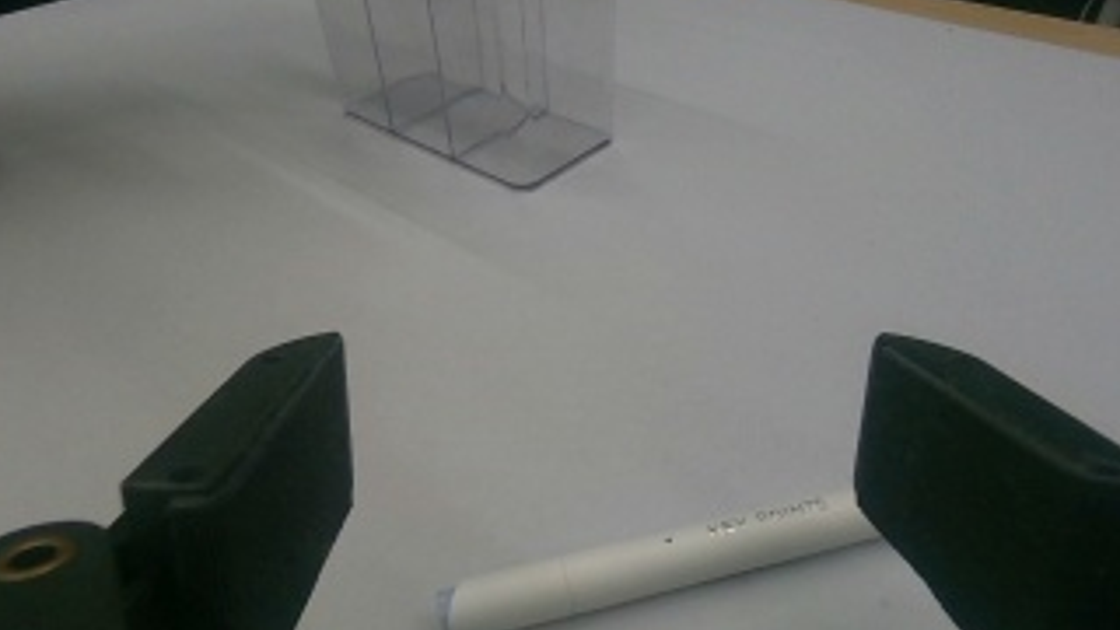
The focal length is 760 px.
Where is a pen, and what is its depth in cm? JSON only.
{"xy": [659, 572], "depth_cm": 16.4}
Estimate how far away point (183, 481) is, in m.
0.065
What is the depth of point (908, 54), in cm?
38.0
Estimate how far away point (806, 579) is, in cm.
17.0
